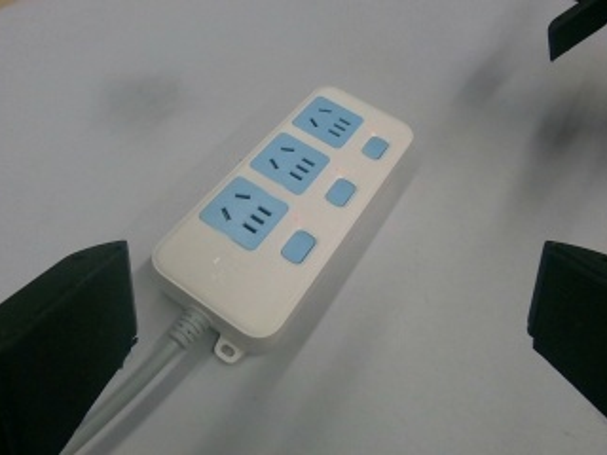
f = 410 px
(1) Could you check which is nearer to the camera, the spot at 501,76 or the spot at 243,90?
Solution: the spot at 243,90
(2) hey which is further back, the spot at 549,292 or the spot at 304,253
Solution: the spot at 304,253
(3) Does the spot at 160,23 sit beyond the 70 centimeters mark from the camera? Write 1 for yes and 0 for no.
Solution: 0
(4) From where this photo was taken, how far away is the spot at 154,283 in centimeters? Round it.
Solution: roughly 21 centimeters
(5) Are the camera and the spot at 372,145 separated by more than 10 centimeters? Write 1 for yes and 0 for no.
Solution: 1
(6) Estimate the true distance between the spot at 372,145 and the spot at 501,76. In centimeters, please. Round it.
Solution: roughly 18 centimeters
